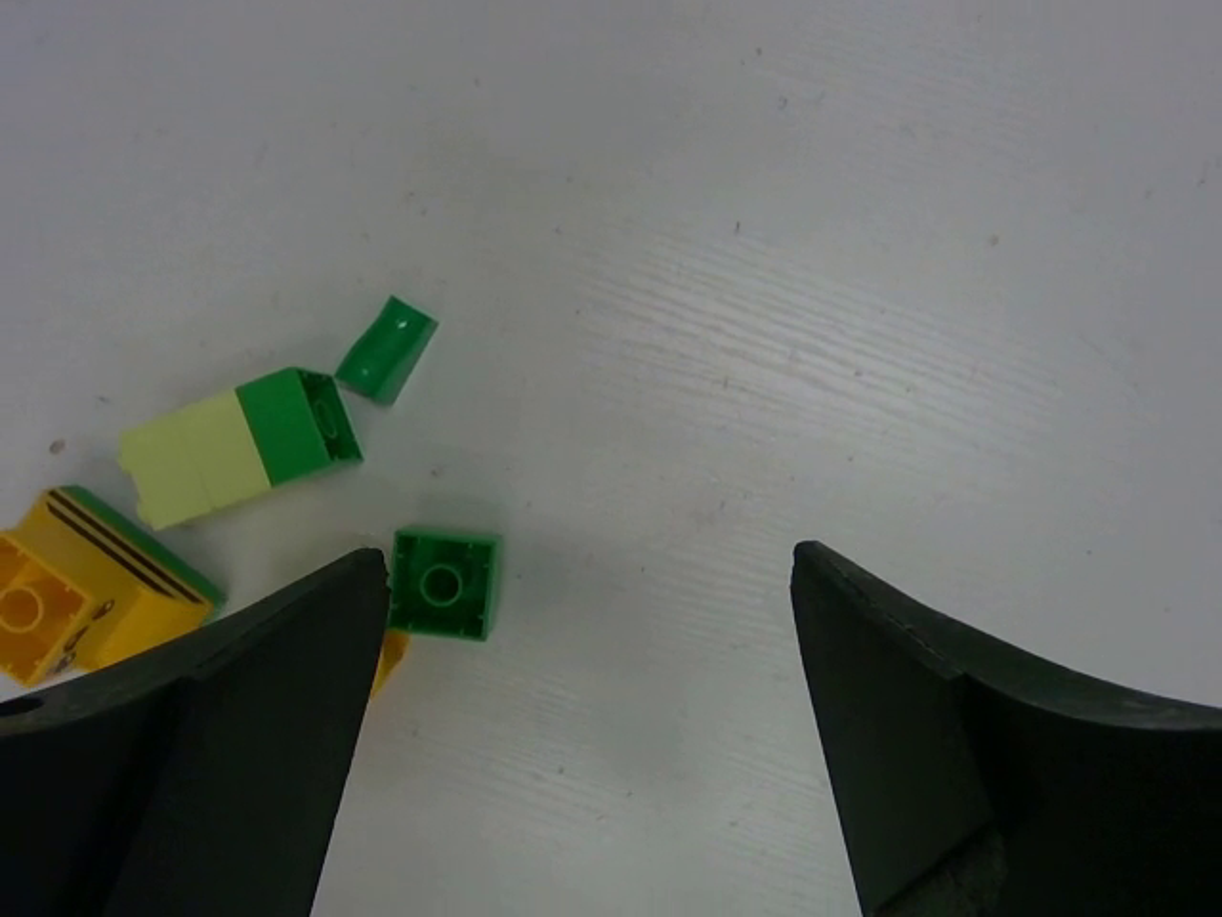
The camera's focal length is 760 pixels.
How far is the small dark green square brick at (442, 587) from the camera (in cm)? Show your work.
Physical span: about 3.3 cm
Endpoints: (438, 636), (448, 533)
Span in the image = sqrt((448 - 438)^2 + (636 - 533)^2) = 103 px
Distance from the camera = focal length * physical span / span in the image = 760 * 3.3 / 103 = 24.3 cm
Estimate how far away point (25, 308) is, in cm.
25.2
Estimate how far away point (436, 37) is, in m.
0.252
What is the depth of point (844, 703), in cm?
11.5
